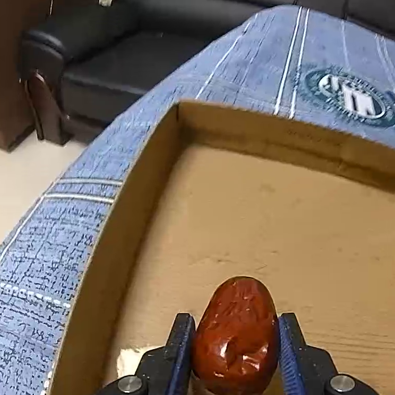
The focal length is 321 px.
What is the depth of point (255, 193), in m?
0.217
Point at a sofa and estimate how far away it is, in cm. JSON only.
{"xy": [238, 3], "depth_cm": 104.0}
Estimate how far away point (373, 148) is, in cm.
21.8
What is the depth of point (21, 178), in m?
1.134
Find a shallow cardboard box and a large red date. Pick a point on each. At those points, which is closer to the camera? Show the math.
Shallow cardboard box: pixel (290, 139), depth: about 22.3 cm
Large red date: pixel (236, 345), depth: about 10.2 cm
Compare the depths: 10.2 < 22.3
Closer to the camera: large red date
